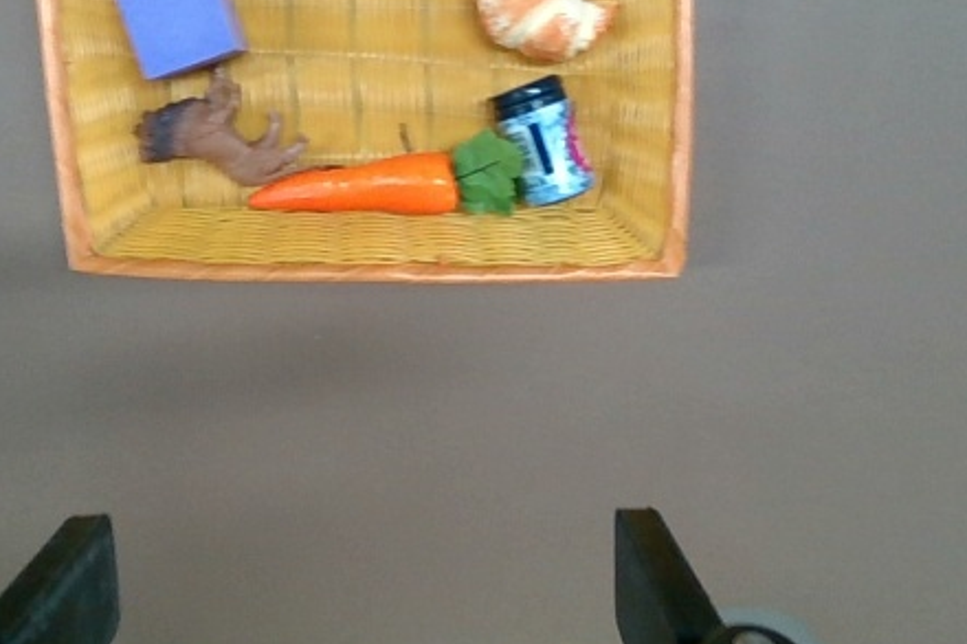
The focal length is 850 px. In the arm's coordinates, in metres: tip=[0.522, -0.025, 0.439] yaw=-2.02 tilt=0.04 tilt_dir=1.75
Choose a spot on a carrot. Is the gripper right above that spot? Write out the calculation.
Carrot: at (412, 183)
Going straight down, the gripper lands at: (423, 216)
Error right in the picture ≈ -0.008 m
Error up in the picture ≈ 0.023 m
Picture right, in the arm's axes = (cos(yaw), sin(yaw)) = (cos(-2.02), sin(-2.02)) = (-0.434, -0.901)
Picture up, in the arm's axes = (-sin(yaw), cos(yaw)) = (0.901, -0.434)
Move = error right * picture right + error up * picture up = -0.008 * (-0.434, -0.901) + 0.023 * (0.901, -0.434) = (0.024, -0.003) m
Target = tip + move = (0.522, -0.025) + (0.024, -0.003) = (0.546, -0.028) m
Distance to move = sqrt(0.024^2 + (-0.003)^2) = 0.024 m
Lined up (within 0.02 m)? 0.024 >= 0.02, so no
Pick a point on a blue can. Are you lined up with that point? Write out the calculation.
Blue can: at (535, 113)
Going straight down, the gripper lands at: (423, 216)
Error right in the picture ≈ 0.073 m
Error up in the picture ≈ 0.069 m
Picture right, in the arm's axes = (cos(yaw), sin(yaw)) = (cos(-2.02), sin(-2.02)) = (-0.434, -0.901)
Picture up, in the arm's axes = (-sin(yaw), cos(yaw)) = (0.901, -0.434)
Move = error right * picture right + error up * picture up = 0.073 * (-0.434, -0.901) + 0.069 * (0.901, -0.434) = (0.030, -0.096) m
Target = tip + move = (0.522, -0.025) + (0.030, -0.096) = (0.552, -0.121) m
Distance to move = sqrt(0.030^2 + (-0.096)^2) = 0.101 m
Lined up (within 0.02 m)? 0.101 >= 0.02, so no
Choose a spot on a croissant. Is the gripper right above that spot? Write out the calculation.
Croissant: at (535, 12)
Going straight down, the gripper lands at: (423, 216)
Error right in the picture ≈ 0.073 m
Error up in the picture ≈ 0.133 m
Picture right, in the arm's axes = (cos(yaw), sin(yaw)) = (cos(-2.02), sin(-2.02)) = (-0.434, -0.901)
Picture up, in the arm's axes = (-sin(yaw), cos(yaw)) = (0.901, -0.434)
Move = error right * picture right + error up * picture up = 0.073 * (-0.434, -0.901) + 0.133 * (0.901, -0.434) = (0.088, -0.123) m
Target = tip + move = (0.522, -0.025) + (0.088, -0.123) = (0.610, -0.148) m
Distance to move = sqrt(0.088^2 + (-0.123)^2) = 0.151 m
Lined up (within 0.02 m)? 0.151 >= 0.02, so no
